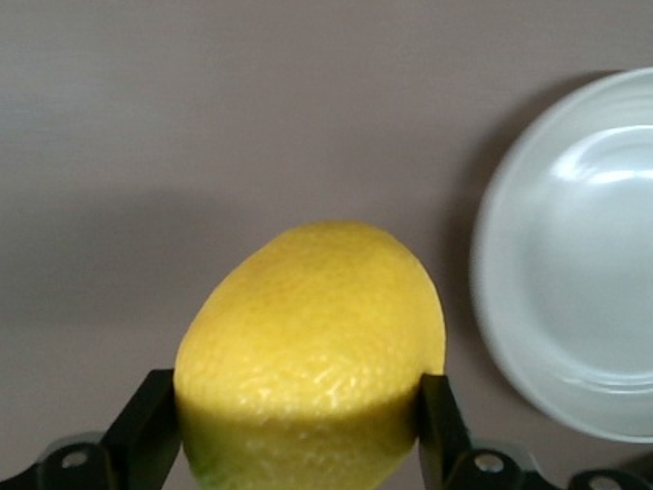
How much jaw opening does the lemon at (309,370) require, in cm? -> Maybe 7.3 centimetres.
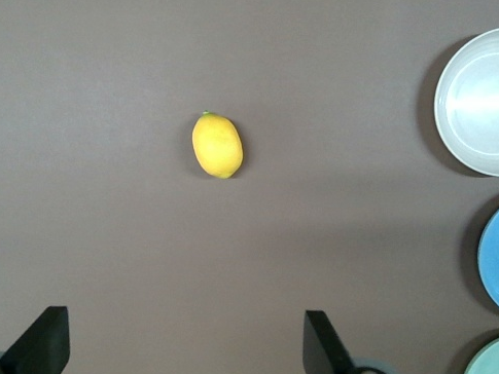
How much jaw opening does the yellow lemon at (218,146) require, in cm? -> Maybe 6.4 centimetres.
